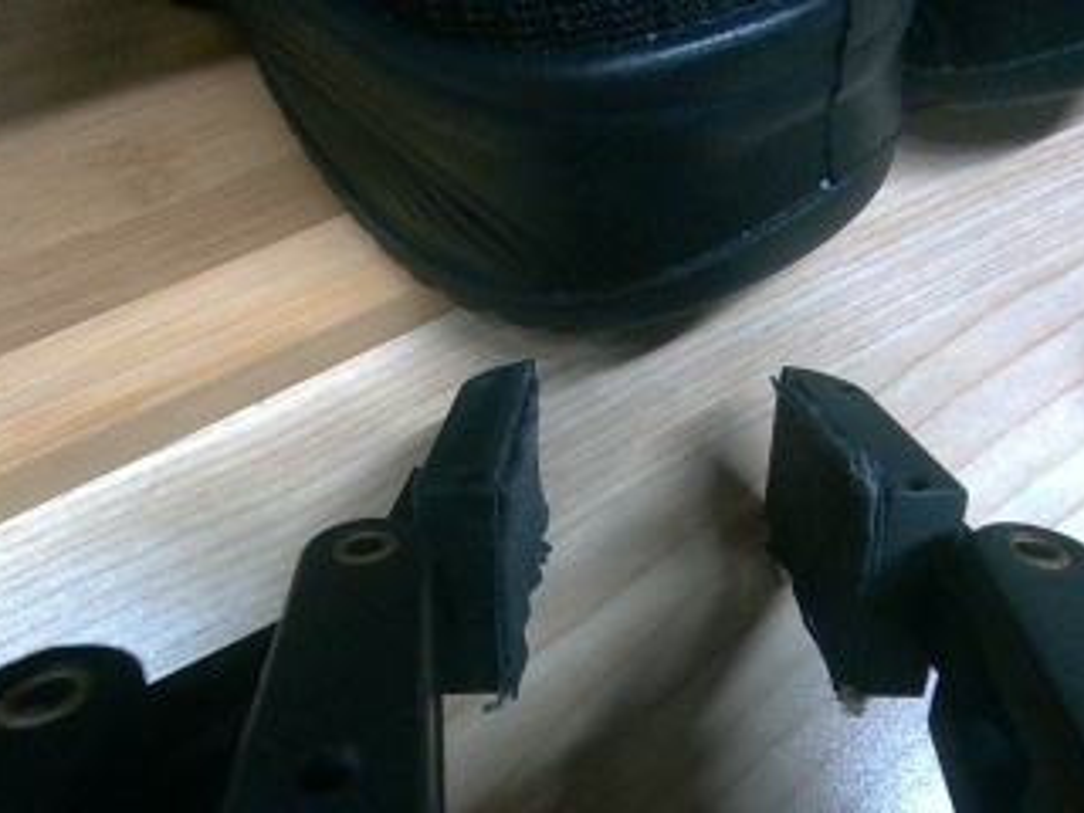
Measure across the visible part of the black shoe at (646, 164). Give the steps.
True span ≈ 8.8 cm
Endpoints: (316, 164), (889, 164)
Span in the image = 889 - 316 = 573 px
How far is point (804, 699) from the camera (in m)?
0.098
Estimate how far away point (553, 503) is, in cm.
11.0
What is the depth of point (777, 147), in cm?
8.6
